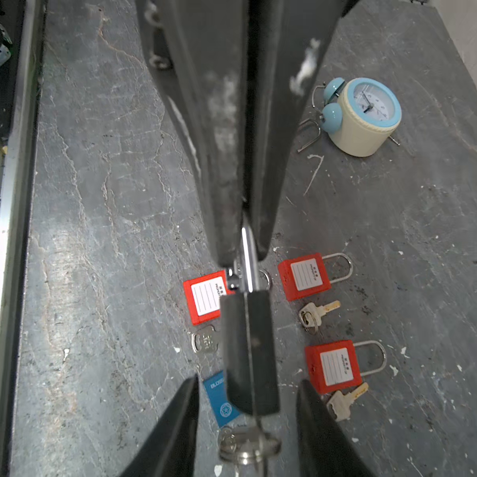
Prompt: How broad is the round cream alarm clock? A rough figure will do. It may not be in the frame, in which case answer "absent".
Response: around 4 in

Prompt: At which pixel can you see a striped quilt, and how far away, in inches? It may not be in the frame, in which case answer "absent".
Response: absent

